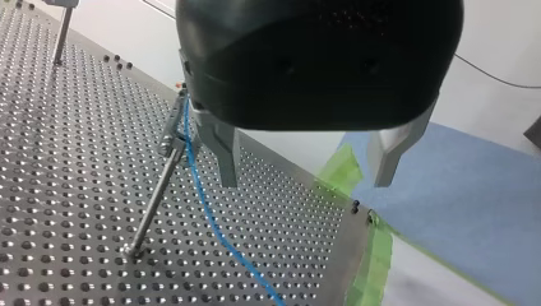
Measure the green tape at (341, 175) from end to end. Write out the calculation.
Real size ≈ 7.0 cm
Edge pixels: (331, 187), (354, 157)
Apparent size = sqrt((354 - 331)^2 + (187 - 157)^2) = 38 px
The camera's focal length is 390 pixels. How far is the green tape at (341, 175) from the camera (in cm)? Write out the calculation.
Distance from the camera = focal length * real size / apparent size = 390 * 7.0 / 38 = 71.8 cm
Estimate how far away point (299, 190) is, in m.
0.626
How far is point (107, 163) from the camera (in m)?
0.450
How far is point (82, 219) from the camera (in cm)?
36.0
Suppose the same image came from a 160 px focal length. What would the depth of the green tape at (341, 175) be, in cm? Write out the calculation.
Distance from the camera = focal length * real size / apparent size = 160 * 7.0 / 38 = 29.5 cm
